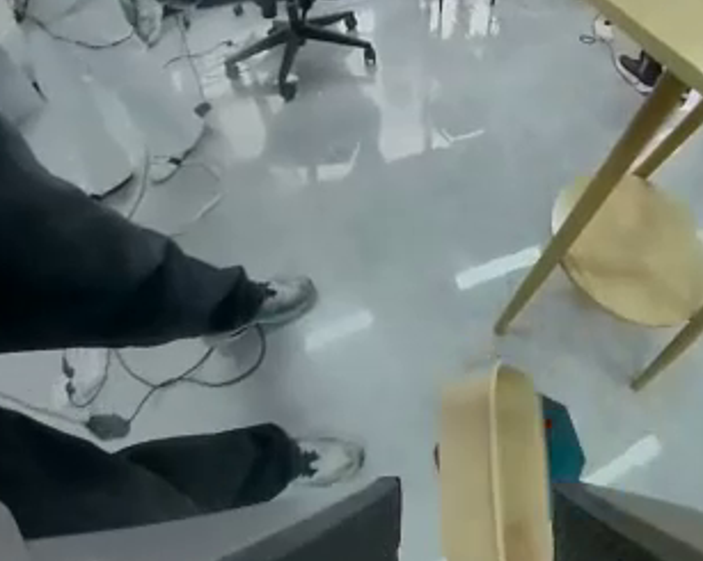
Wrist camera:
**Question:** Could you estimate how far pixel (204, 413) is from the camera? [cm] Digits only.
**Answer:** 87.6

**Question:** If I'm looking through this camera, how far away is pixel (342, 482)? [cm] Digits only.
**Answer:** 71.7

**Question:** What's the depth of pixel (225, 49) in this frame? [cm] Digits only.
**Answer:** 171.6

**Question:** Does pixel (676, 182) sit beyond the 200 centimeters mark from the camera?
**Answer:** No.

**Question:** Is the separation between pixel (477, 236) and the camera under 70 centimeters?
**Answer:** No.

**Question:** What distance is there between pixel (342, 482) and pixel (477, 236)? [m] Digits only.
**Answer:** 0.721

